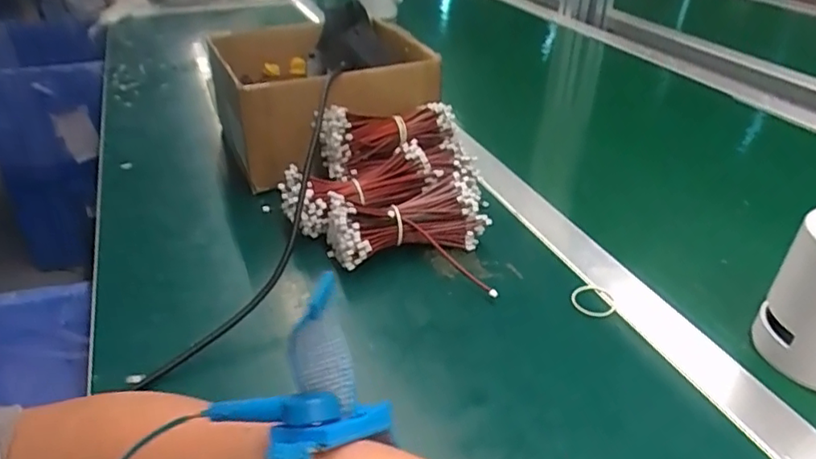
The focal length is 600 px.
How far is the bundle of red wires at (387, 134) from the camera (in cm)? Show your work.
Edges: (320, 141), (453, 135)
Physical size: about 12.3 cm
Size in the image = sqrt((453 - 320)^2 + (141 - 135)^2) = 133 px
Depth = focal length * physical size / size in the image = 600 * 12.3 / 133 = 55.5 cm
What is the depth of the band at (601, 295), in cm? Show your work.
Edges: (570, 293), (616, 309)
Physical size: about 3.6 cm
Size in the image = sqrt((616 - 570)^2 + (309 - 293)^2) = 49 px
Depth = focal length * physical size / size in the image = 600 * 3.6 / 49 = 44.1 cm
